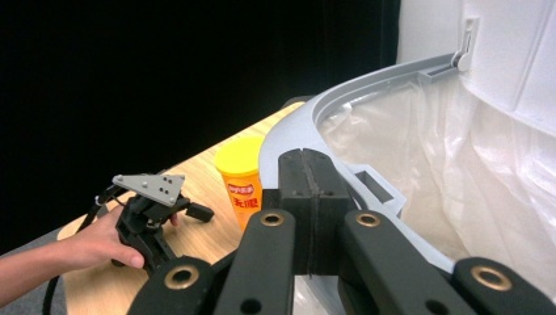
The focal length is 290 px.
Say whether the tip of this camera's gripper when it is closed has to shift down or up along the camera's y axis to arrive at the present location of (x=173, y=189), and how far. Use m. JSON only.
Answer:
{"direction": "down", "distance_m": 0.034}

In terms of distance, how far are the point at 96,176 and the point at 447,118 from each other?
3.993ft

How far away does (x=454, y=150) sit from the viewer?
0.231 meters

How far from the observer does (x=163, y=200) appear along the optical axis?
33.2 cm

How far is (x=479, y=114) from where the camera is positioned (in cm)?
20.6

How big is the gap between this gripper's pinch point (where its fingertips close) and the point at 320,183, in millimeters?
28

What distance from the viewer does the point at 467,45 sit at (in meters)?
0.193

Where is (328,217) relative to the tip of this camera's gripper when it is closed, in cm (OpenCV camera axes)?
(0.5, 1.0, -3.5)

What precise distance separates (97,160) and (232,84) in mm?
666

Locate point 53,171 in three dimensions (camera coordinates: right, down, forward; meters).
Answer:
(-0.793, 0.050, 0.999)

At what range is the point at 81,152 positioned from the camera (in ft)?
3.405

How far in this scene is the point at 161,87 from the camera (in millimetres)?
1150

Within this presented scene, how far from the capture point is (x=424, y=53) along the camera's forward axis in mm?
1721

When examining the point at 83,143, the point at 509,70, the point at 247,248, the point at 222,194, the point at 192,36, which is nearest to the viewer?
the point at 247,248

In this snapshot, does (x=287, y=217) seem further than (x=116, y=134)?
No

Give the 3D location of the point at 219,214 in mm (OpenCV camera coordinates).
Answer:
(-95, 94, 467)

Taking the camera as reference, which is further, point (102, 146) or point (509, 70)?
point (102, 146)

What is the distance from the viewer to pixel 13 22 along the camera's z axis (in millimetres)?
814

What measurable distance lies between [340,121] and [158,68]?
110.0 cm

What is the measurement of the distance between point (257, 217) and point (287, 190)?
0.014 meters

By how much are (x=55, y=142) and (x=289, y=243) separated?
1.193 meters

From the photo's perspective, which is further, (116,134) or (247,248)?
(116,134)

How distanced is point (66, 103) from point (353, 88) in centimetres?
108.9

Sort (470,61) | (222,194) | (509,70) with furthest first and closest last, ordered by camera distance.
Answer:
(222,194) → (470,61) → (509,70)

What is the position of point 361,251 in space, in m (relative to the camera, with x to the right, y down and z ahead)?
(0.018, 0.020, 0.061)

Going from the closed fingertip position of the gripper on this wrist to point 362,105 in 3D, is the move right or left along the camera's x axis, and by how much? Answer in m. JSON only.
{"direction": "right", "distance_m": 0.052}

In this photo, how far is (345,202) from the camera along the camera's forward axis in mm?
77
